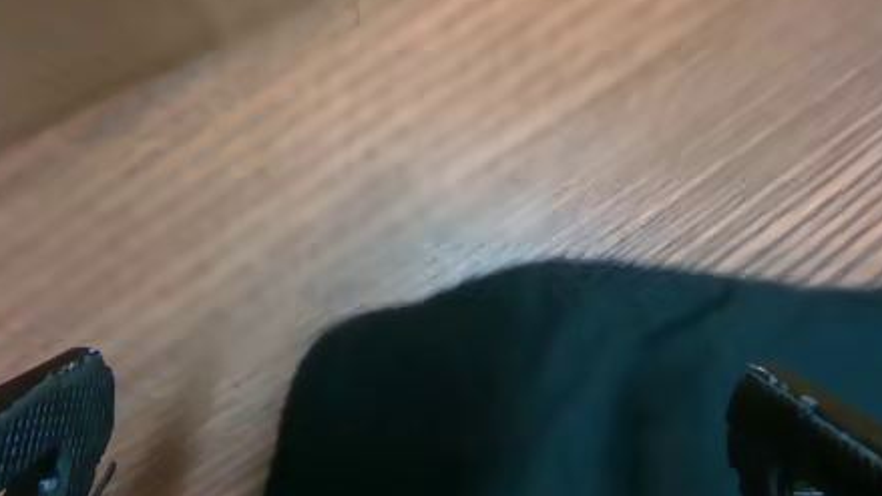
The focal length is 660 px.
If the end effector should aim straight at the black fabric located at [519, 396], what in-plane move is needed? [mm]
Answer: right by 24, down by 51
